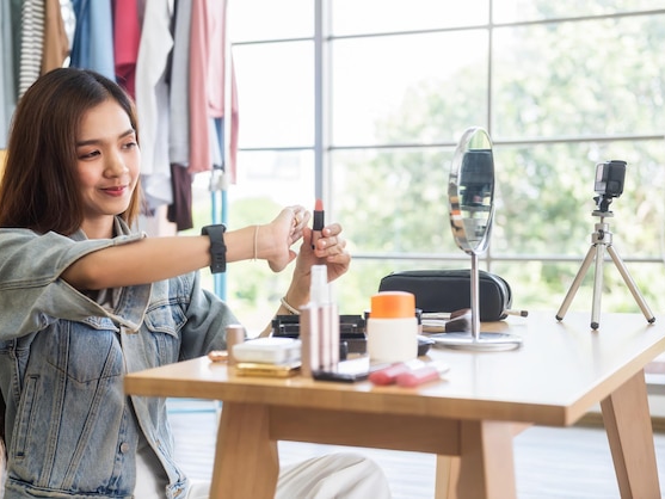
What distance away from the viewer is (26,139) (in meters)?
1.38

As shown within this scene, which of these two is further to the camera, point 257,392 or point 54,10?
point 54,10

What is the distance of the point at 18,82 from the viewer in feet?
11.0

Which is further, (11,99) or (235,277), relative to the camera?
(235,277)

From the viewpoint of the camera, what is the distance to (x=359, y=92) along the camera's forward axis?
522 cm

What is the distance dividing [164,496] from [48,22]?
2339 mm

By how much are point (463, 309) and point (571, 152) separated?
19.3 ft

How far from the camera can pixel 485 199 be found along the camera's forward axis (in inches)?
53.0

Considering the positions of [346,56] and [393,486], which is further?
[346,56]

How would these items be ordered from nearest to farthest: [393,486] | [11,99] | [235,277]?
1. [393,486]
2. [11,99]
3. [235,277]

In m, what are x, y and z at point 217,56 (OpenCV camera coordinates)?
(-0.44, -0.74, 3.54)

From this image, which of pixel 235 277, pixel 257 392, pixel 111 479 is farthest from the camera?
pixel 235 277

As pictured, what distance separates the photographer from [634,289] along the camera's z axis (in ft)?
5.77

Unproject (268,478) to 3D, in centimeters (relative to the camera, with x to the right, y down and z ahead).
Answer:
(-8, 28, 113)

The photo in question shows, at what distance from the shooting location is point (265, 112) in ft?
15.5

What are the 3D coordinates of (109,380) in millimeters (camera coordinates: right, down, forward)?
(-320, 188, 1329)

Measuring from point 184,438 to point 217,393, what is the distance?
8.21ft

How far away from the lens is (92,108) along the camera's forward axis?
1393 mm

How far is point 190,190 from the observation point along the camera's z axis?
3429 mm

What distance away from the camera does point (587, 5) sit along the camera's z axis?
241 inches

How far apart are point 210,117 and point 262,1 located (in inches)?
62.6

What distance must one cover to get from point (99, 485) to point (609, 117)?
573 cm

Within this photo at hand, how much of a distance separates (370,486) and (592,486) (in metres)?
1.59
